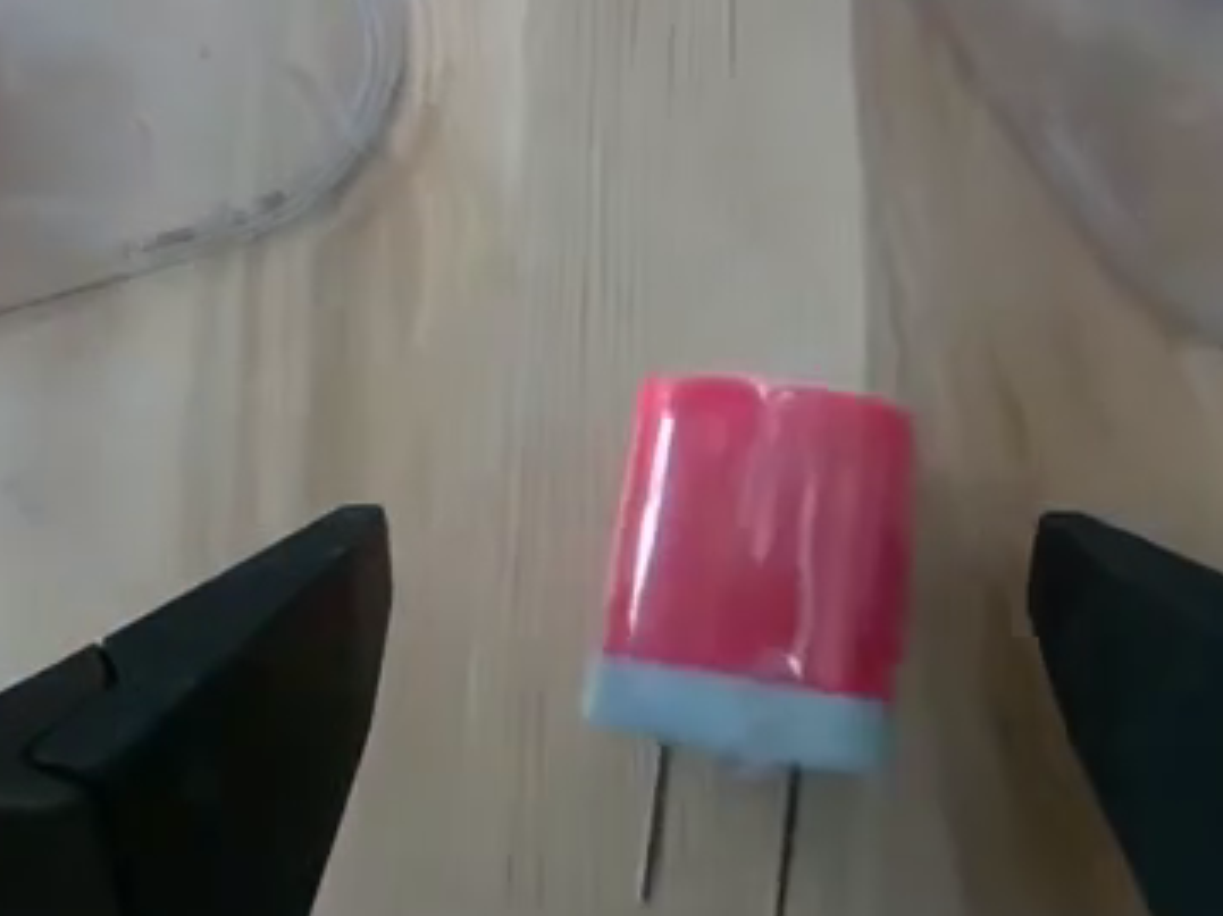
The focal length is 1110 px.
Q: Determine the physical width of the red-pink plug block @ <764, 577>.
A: approx. 1.1 in
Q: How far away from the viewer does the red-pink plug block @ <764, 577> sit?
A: approx. 4.1 in
